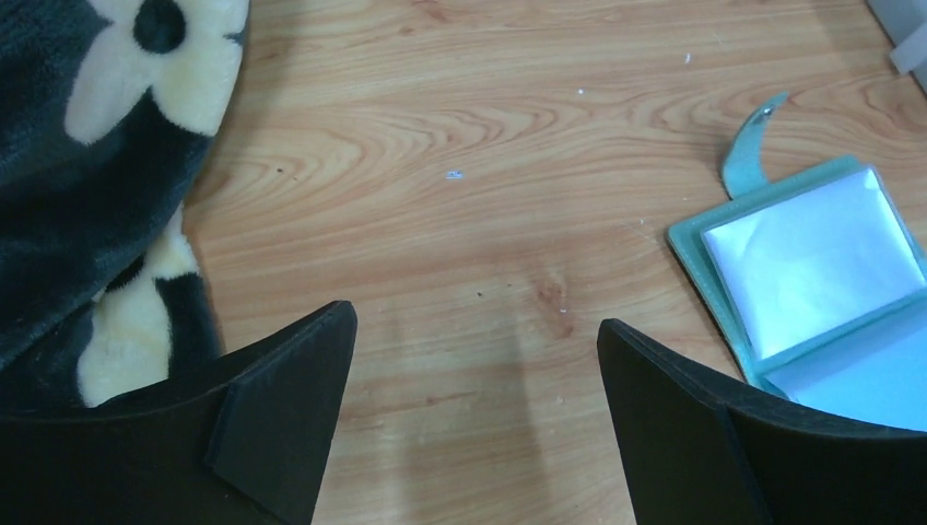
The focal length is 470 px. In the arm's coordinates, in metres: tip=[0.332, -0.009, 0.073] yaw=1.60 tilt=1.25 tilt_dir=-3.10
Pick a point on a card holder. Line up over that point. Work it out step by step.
Card holder: at (802, 261)
Where the gripper would land: (474, 359)
Error right in the picture ≈ 0.140 m
Error up in the picture ≈ 0.041 m
Picture right, in the arm's axes = (cos(yaw), sin(yaw)) = (cos(1.60), sin(1.60)) = (-0.029, 1.000)
Picture up, in the arm's axes = (-sin(yaw), cos(yaw)) = (-1.000, -0.029)
Move = error right × picture right + error up × picture up = 0.140 × (-0.029, 1.000) + 0.041 × (-1.000, -0.029) = (-0.045, 0.139) m
Target = tip + move = (0.332, -0.009) + (-0.045, 0.139) = (0.287, 0.130) m
Length of the move = √((-0.045)² + 0.139²) = 0.146 m
Lined up before the move (within 0.02 m)? 0.146 ≥ 0.02, so no
